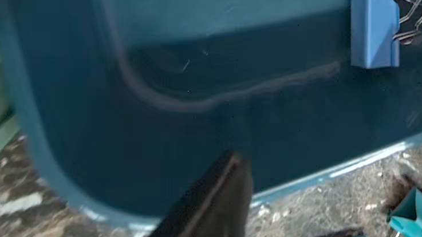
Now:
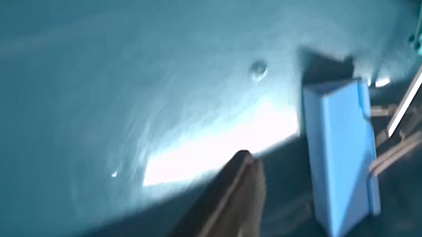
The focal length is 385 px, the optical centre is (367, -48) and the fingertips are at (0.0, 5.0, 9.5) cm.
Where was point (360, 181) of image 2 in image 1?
[386, 40]
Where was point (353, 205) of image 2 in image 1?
[380, 53]
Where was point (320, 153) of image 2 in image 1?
[361, 11]
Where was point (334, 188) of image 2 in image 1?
[368, 37]
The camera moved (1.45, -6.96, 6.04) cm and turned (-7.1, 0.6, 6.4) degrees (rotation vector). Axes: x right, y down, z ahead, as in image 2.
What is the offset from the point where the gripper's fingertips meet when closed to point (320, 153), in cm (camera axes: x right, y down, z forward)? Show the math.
Same point in image 1: (361, 11)
Lens distortion: small
With the camera's turn undone = (361, 11) rotated by (7.1, -0.6, -6.4) degrees = (361, -37)
Shift in y = -37 - 153 = -190 px
Pixels from centre = -37 - (-48) = 11 px
Depth = (focal length * move down - pixels from centre * move ahead) / shift = (385 * (-6.96) - 11 * 6.04) / (-190) = (-2679.6 - 66.44) / (-190) = -2746.04 / (-190) = 14.5 cm
Right of the camera ≈ -1.8 cm
Down from the camera ≈ 7.1 cm
Offset = (right, down, depth) - fingertips = (-1.8, 7.1, 14.5) - (0.0, 5.0, 9.5) = (-1.8, 2.1, 5.0) cm
Between the fingers? no
